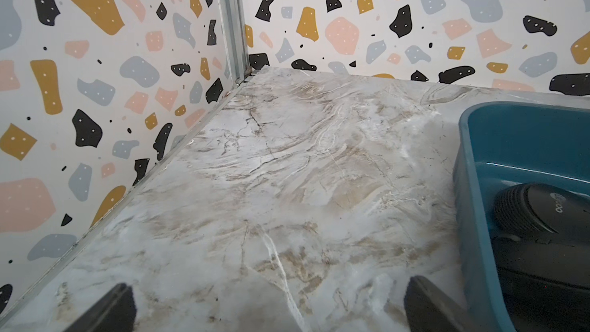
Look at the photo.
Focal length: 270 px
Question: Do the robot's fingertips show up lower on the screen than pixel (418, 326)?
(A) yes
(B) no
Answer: B

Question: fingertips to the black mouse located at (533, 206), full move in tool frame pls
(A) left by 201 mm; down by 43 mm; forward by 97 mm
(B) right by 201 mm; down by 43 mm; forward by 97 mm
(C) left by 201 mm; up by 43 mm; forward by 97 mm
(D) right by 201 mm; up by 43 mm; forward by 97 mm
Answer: B

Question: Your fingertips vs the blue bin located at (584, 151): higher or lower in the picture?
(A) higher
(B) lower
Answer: B

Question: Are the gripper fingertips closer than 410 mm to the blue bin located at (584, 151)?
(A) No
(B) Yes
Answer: B

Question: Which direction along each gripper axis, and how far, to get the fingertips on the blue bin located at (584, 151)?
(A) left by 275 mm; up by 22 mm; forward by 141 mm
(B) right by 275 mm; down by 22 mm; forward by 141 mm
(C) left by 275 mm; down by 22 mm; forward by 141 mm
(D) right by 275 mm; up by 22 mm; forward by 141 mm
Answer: B

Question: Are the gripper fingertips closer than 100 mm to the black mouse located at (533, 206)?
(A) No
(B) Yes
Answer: A

